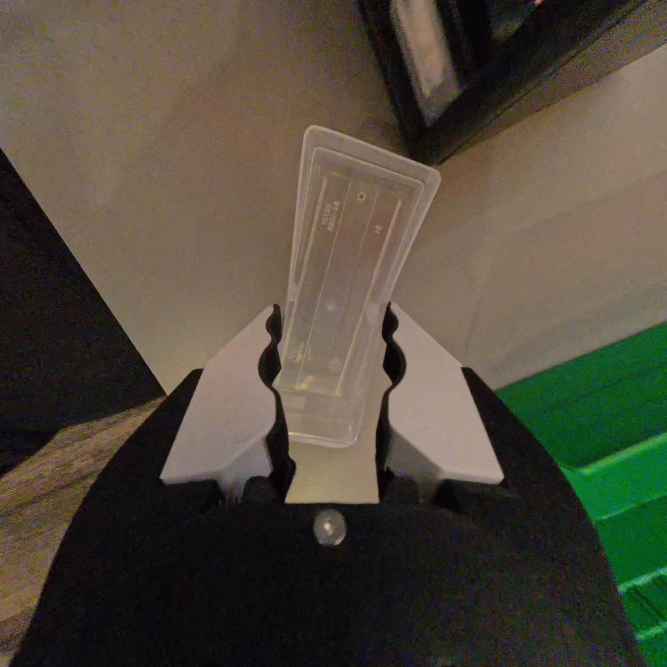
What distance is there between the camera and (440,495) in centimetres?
6.5

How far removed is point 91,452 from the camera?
3.152 ft

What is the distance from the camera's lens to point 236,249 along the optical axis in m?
0.196

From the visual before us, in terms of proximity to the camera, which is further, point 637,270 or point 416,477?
point 637,270

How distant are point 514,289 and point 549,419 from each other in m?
0.099

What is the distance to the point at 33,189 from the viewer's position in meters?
0.175

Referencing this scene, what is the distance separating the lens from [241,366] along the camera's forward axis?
9.1 cm

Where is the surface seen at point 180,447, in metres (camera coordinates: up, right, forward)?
(-0.027, -0.036, 0.066)

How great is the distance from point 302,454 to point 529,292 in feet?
0.748

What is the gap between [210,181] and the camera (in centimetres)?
18.4

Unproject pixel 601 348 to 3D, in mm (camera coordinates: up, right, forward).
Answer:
(-13, 231, 241)

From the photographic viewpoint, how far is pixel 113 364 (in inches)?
9.50

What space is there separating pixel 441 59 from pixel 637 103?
18.1cm

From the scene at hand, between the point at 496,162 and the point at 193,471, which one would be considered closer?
the point at 193,471

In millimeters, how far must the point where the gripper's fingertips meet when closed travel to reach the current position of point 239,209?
102

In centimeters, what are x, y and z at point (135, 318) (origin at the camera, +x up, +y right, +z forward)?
(1.1, -14.1, 19.9)

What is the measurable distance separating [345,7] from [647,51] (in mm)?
185

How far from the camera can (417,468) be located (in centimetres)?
6.7

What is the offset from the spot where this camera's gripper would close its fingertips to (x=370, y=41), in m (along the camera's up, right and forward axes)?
(0.165, 0.022, 0.020)

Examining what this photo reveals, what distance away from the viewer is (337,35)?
0.566 feet

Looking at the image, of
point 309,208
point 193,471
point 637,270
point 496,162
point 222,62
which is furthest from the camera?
point 637,270

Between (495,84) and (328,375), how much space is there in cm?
15.3

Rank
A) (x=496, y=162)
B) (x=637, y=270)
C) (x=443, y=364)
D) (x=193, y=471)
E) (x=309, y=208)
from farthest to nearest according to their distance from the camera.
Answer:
(x=637, y=270) > (x=496, y=162) > (x=309, y=208) > (x=443, y=364) > (x=193, y=471)

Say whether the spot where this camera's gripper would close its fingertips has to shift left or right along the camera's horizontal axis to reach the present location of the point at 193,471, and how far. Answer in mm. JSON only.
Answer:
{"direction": "left", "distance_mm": 31}

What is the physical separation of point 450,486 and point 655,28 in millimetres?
196

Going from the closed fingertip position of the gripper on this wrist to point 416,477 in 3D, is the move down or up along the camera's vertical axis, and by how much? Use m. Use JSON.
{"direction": "down", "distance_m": 0.050}

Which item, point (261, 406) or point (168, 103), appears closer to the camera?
point (261, 406)
